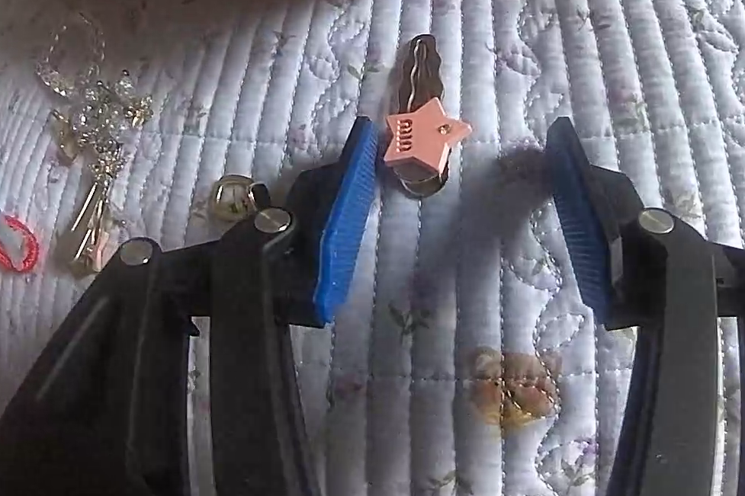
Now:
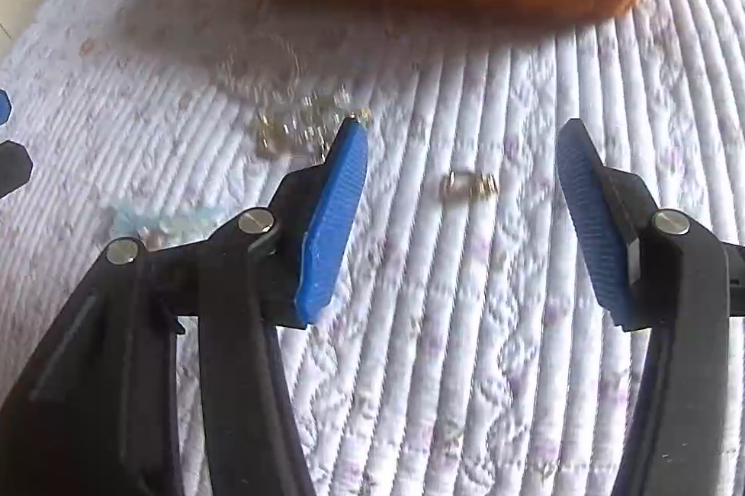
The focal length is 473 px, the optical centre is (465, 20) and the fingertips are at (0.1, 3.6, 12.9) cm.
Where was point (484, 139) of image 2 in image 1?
[264, 130]
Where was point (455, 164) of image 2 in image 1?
[228, 163]
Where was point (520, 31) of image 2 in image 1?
out of view
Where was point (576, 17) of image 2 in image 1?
out of view
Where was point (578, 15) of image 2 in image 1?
out of view
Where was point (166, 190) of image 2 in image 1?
out of view
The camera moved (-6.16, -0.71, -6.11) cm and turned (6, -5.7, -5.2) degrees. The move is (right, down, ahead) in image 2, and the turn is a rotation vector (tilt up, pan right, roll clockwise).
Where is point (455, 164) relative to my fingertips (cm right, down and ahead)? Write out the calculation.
In image 1: (228, 163)
Lens distortion: too large to triangulate
Depth ≈ 19.4 cm
Right of the camera ≈ -0.4 cm
Down from the camera ≈ 6.1 cm
From the fingertips = (right, down, depth) - fingertips = (-0.4, 6.1, 19.4) - (0.1, 3.6, 12.9) = (-0.5, 2.5, 6.5) cm
If I closed now, would that point be between the fingertips? no
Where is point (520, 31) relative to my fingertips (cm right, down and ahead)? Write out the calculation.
In image 1: out of view, so can't triangulate
Depth ≈ 24.3 cm
Right of the camera = (x - centre x) · depth / focal length = (520 - 465) · 24.3 / 473 = 2.8 cm
Down from the camera = (y - centre y) · depth / focal length = (31 - 20) · 24.3 / 473 = 0.6 cm
From the fingertips = (right, down, depth) - fingertips = (2.8, 0.6, 24.3) - (0.1, 3.6, 12.9) = (2.7, -3.0, 11.4) cm
If I closed now, would that point be between the fingertips? no
